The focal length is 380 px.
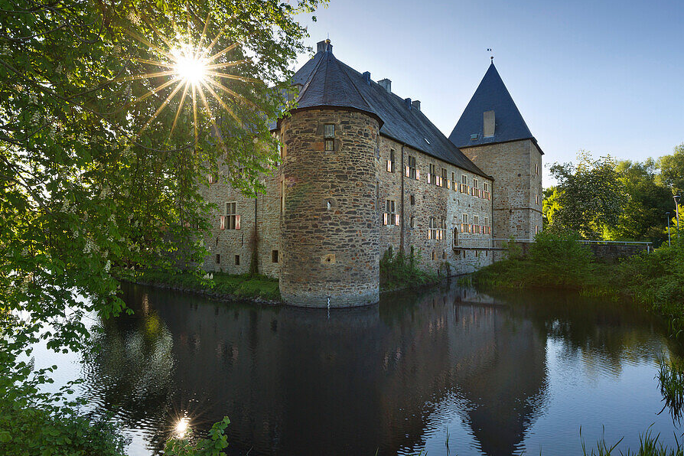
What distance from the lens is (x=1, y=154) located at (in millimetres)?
3552

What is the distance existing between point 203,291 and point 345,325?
927cm

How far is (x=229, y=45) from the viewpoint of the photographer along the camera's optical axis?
5.25 meters

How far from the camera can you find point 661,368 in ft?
22.0

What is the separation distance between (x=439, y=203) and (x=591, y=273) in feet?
28.4

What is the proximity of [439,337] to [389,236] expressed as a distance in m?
9.22

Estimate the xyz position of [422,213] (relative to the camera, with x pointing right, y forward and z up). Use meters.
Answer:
(4.55, 21.62, 0.77)

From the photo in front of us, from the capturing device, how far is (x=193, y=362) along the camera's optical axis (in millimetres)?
7588

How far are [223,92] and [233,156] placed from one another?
2.82 feet

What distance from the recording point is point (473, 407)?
18.5 ft

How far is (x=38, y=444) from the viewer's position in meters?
2.76

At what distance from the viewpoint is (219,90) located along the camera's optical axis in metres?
5.21

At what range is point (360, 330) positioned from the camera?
1043 cm

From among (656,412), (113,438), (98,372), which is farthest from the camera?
(98,372)

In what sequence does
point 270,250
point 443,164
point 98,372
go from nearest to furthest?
1. point 98,372
2. point 270,250
3. point 443,164

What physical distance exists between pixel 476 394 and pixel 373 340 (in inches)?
140

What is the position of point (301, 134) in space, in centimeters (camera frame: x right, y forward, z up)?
(-148, 1416, 341)

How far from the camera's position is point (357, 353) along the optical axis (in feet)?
27.2

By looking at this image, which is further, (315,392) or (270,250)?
(270,250)

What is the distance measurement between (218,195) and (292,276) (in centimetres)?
952

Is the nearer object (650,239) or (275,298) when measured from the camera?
(275,298)

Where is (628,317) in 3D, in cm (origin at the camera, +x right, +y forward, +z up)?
(925, 1222, -292)

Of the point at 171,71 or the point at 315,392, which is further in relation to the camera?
the point at 315,392
